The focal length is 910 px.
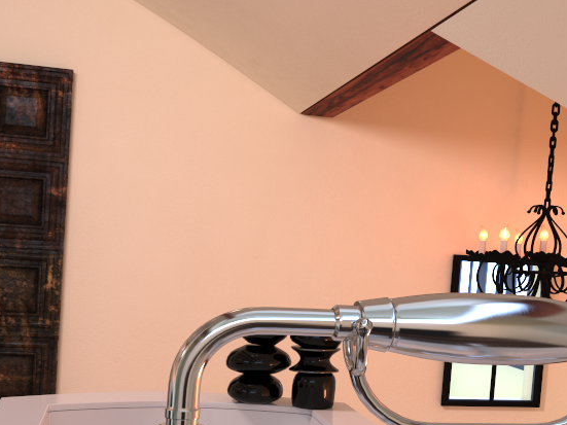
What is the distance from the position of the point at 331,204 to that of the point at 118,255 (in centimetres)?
84

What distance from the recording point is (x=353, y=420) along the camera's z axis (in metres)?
2.00

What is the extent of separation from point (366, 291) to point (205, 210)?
2.35ft

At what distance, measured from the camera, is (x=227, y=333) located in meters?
0.37

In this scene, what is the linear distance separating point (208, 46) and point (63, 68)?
530mm

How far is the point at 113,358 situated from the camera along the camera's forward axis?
3.48 metres

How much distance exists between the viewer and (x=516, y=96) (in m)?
3.80

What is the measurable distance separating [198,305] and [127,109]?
2.54 ft

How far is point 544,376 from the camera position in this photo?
3796 mm

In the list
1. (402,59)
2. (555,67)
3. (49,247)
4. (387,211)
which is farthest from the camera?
(387,211)

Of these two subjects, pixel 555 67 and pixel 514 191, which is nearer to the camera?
pixel 555 67

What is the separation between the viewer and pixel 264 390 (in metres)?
2.13

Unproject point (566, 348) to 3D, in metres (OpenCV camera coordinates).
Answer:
(0.12, 0.06, 0.38)

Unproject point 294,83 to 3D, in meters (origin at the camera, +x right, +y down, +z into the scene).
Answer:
(0.04, -0.45, 3.28)

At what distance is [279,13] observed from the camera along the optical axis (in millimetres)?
2714

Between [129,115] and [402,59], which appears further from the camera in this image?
[129,115]

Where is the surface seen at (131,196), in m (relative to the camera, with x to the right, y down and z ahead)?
(-0.56, -0.06, 3.50)

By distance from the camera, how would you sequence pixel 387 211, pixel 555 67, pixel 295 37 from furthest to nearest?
pixel 387 211 → pixel 295 37 → pixel 555 67

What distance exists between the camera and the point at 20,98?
338 cm

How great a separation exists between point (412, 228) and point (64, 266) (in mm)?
1354

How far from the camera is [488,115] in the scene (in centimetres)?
377

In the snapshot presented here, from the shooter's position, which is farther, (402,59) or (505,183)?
(505,183)

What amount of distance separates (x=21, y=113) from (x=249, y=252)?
951 millimetres
